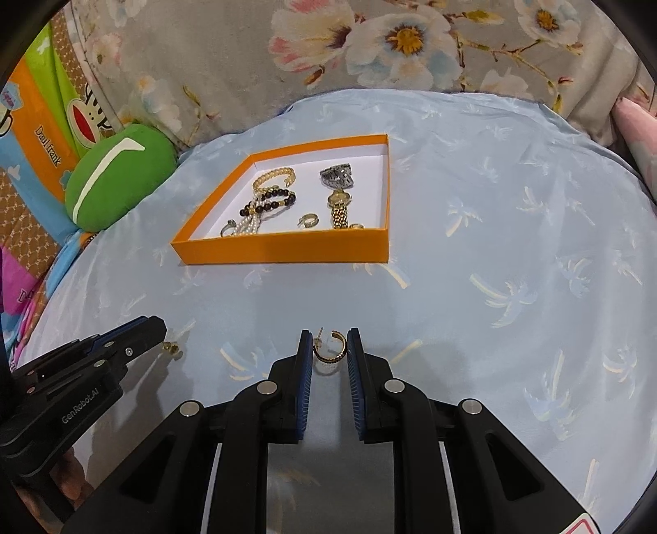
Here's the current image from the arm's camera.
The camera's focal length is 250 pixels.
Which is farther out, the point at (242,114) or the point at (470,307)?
point at (242,114)
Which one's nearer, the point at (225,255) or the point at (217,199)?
point at (225,255)
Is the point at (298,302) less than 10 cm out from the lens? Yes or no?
no
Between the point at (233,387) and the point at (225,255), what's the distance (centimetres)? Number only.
11.9
